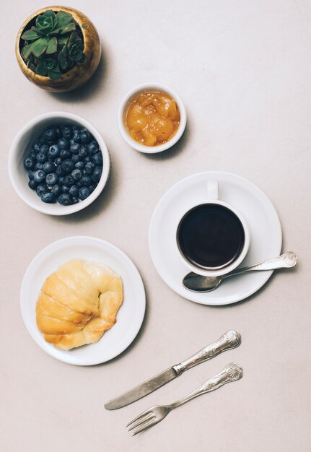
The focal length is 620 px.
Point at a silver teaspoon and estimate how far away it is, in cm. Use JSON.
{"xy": [216, 281], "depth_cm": 69.6}
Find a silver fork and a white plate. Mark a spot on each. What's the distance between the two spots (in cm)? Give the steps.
Silver fork: at (204, 388), depth ≈ 73.4 cm
White plate: at (232, 197), depth ≈ 70.1 cm
Gap in the image plane ≈ 22.6 cm
Depth gap = 73.4 - 70.1 = 3.3 cm
Straight-line distance = sqrt(gap in the image plane^2 + depth gap^2) = sqrt(22.6^2 + 3.3^2) = 22.8 cm
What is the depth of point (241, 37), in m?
0.739
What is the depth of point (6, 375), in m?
0.766
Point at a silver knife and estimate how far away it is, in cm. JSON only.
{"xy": [175, 370], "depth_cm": 73.4}
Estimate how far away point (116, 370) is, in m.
0.746
